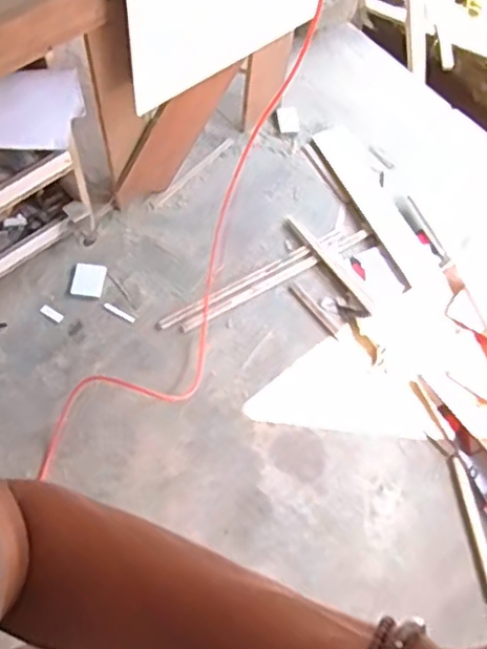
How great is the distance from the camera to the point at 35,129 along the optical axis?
1261mm

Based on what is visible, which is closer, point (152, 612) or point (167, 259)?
point (152, 612)

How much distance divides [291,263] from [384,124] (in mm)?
600

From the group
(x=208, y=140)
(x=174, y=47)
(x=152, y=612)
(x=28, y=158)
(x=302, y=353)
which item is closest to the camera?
(x=152, y=612)

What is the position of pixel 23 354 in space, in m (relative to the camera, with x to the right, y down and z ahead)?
(-0.545, 0.073, 1.698)

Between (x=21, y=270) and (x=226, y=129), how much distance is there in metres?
0.72

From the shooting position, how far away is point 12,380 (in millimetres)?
1674

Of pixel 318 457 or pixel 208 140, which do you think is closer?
pixel 318 457

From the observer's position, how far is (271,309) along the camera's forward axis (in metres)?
1.75

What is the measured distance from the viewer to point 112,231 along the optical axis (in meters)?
1.84

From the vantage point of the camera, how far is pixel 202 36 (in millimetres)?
1390

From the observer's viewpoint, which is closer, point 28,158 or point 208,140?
point 28,158

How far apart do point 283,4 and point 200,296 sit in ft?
2.38

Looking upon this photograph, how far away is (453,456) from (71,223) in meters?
1.07

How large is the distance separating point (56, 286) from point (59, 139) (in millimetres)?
561

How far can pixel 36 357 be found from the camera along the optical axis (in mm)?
1694

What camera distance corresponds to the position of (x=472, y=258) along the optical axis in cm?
181.6

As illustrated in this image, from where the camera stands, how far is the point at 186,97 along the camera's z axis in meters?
1.52

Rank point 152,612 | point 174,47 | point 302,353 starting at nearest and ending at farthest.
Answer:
1. point 152,612
2. point 174,47
3. point 302,353

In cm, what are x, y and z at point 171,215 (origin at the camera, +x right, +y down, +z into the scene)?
(-19.7, -29.7, 185.3)

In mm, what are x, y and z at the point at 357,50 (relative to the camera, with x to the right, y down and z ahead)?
(375, -896, 2186)

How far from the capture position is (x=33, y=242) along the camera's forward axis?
5.685ft

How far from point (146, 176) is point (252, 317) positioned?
1.515ft
